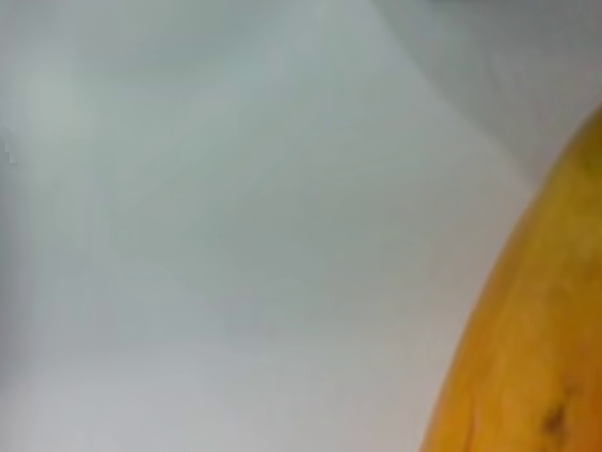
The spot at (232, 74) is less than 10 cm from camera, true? No
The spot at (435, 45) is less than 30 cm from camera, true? Yes
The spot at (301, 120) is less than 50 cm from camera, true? Yes
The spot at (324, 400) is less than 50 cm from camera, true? Yes
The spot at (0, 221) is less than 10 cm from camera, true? No
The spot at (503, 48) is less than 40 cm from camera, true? Yes
